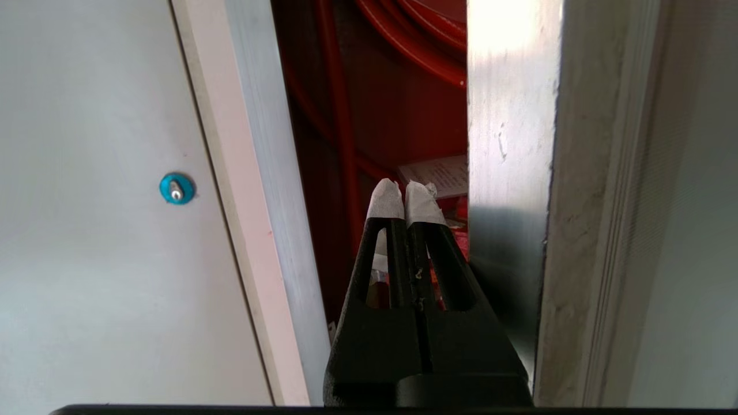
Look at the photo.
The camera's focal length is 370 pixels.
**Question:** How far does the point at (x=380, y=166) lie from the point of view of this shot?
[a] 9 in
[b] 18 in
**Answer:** b

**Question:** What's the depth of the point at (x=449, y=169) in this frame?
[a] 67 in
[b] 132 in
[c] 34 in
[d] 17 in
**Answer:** d

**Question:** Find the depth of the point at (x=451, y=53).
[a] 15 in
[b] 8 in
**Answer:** a

